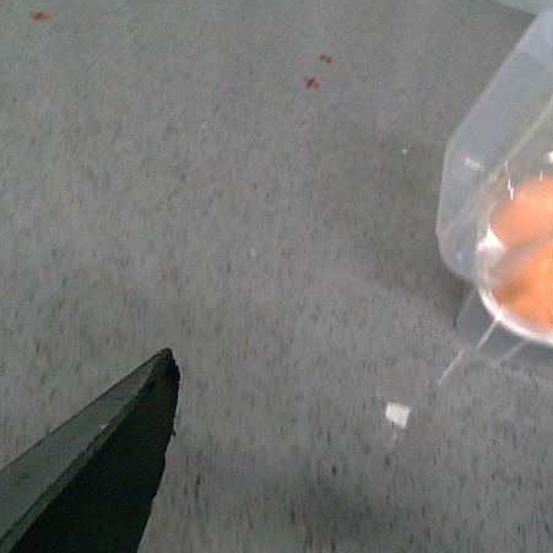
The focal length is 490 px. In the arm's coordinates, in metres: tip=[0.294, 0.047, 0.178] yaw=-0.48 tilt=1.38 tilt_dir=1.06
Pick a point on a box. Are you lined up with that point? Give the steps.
Box: at (500, 327)
Going straight down, the gripper lands at: (308, 545)
Offset right in the picture: about 0.078 m
Offset up in the picture: about 0.084 m
Picture right, in the arm's axes = (cos(yaw), sin(yaw)) = (cos(-0.48), sin(-0.48)) = (0.887, -0.462)
Picture up, in the arm's axes = (-sin(yaw), cos(yaw)) = (0.462, 0.887)
Move = offset right * picture right + offset up * picture up = 0.078 * (0.887, -0.462) + 0.084 * (0.462, 0.887) = (0.108, 0.038) m
Goal = tip + move = (0.294, 0.047) + (0.108, 0.038) = (0.402, 0.085) m
Distance to move = sqrt(0.108^2 + 0.038^2) = 0.114 m
Lined up (within 0.02 m)? 0.114 >= 0.02, so no
